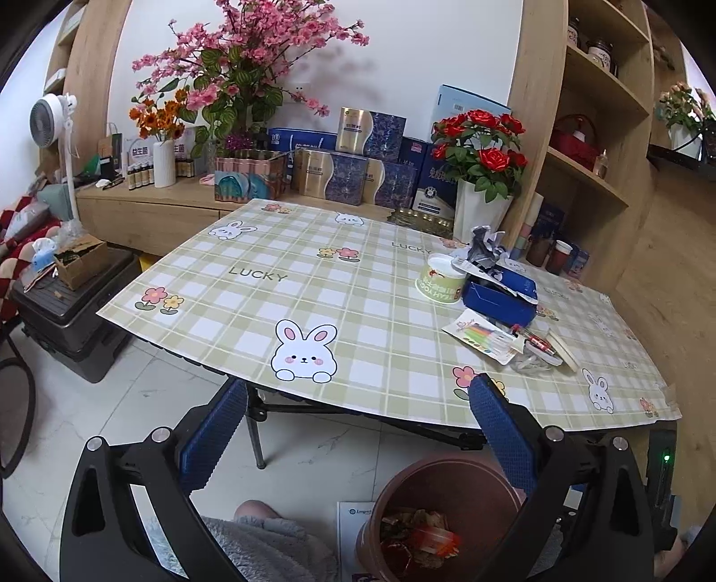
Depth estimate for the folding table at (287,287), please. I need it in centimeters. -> 39.7 centimeters.
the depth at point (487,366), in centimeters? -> 33.1 centimeters.
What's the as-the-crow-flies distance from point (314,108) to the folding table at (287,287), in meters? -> 0.752 meters.
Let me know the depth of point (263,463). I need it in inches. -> 22.3 inches.
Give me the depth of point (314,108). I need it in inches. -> 30.9 inches.
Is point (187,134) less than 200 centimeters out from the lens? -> Yes.
